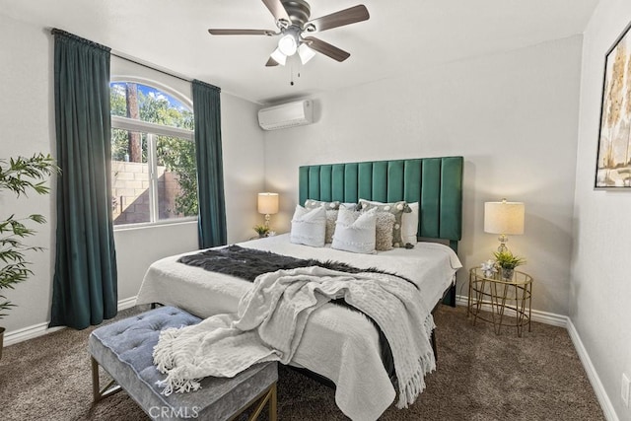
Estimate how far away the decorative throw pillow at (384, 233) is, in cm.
292.8
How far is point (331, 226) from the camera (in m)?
3.297
